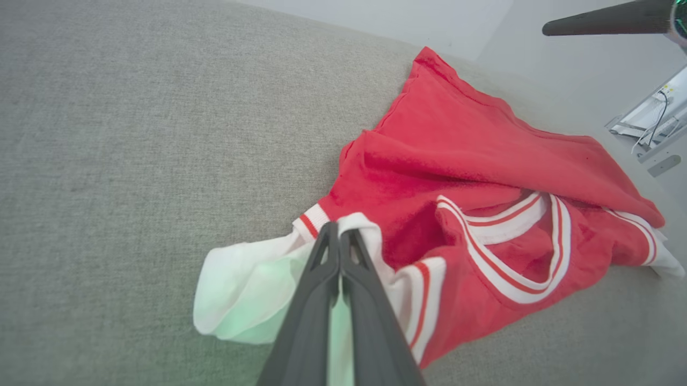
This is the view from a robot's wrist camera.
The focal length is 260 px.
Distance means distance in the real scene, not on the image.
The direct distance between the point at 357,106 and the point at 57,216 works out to 19.7 centimeters.
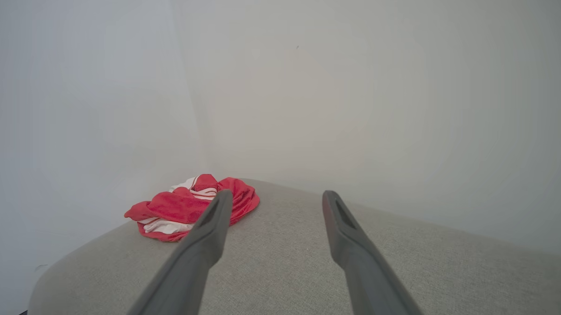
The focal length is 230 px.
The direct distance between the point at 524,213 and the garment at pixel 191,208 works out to 63.4 centimeters.
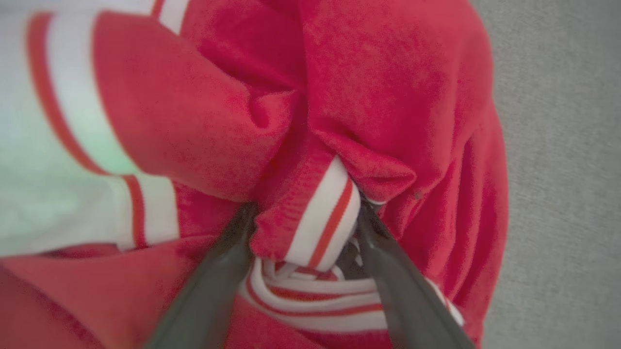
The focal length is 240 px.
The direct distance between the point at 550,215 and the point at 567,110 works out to 5.7 centimeters.
